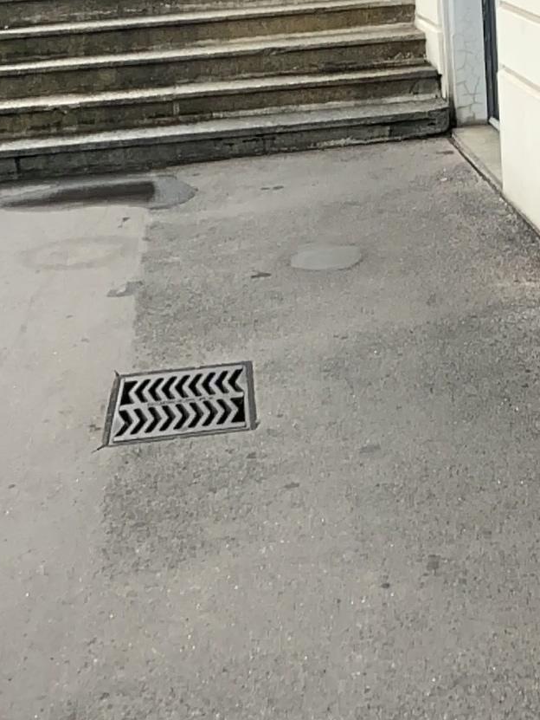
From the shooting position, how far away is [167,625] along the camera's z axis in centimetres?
286

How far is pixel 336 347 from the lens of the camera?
4.34 meters

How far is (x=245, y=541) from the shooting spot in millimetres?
3175

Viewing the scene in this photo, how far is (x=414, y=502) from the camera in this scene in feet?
10.7

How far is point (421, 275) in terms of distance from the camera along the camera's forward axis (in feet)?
16.3

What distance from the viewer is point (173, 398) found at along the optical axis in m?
4.05

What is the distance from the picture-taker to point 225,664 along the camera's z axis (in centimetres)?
269
